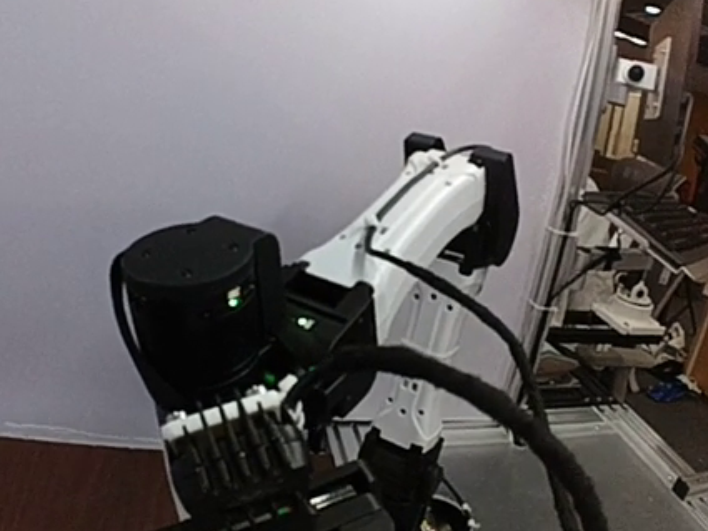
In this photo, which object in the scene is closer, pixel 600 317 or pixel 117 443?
pixel 117 443

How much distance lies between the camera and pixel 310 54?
625 mm

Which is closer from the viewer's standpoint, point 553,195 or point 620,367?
point 553,195

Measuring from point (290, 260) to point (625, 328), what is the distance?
0.943 meters

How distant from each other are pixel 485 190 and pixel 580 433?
0.601 m

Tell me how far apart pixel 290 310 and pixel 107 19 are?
1.549ft

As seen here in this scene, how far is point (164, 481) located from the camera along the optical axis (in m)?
0.635

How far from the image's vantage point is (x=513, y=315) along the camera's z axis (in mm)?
802

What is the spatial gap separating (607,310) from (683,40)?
0.898 meters

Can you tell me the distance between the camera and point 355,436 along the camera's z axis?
0.798 meters

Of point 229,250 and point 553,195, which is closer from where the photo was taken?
point 229,250

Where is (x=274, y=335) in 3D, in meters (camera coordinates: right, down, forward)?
(-0.038, 0.033, 0.262)

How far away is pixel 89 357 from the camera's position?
0.691 metres

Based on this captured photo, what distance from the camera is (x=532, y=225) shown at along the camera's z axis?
2.473 ft

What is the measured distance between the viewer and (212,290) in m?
0.208

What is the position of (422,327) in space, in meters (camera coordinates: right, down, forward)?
(0.064, 0.058, 0.521)

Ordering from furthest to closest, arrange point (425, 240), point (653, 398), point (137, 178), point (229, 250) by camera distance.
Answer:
point (653, 398), point (137, 178), point (425, 240), point (229, 250)

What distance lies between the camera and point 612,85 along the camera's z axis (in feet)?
2.258

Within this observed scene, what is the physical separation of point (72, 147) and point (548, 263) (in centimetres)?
64.9

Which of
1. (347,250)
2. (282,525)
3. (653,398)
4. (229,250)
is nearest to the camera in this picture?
(282,525)

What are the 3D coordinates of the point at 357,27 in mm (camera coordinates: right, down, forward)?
(4, -282, 624)

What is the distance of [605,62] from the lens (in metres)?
0.674

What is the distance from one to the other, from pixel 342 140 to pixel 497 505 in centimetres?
50.8
